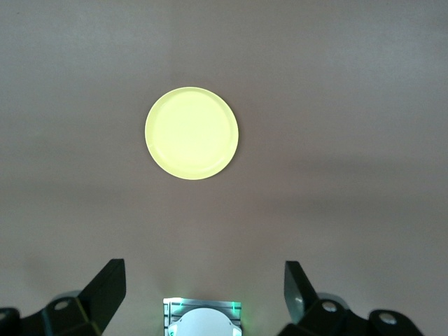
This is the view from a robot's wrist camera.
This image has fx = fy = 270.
L/R of the yellow plate near (x=191, y=132) w.r.t. gripper	left
the yellow plate near (x=191, y=132) forward offset from the gripper tips along the gripper's axis (cm)	39.9
tool-frame up/down offset to the yellow plate near (x=191, y=132) (cm; use signs: + is down)	-8.8
